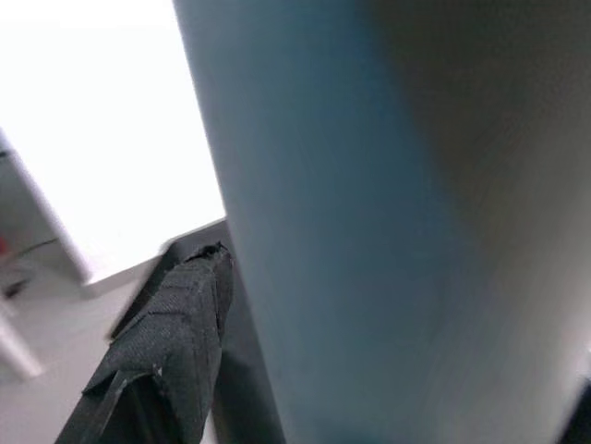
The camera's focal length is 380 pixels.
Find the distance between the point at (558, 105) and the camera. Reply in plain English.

1.9 inches from the camera.

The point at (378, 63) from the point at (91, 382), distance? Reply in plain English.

I'd say 2.5 inches.

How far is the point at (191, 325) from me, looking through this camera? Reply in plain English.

Around 2.8 inches.

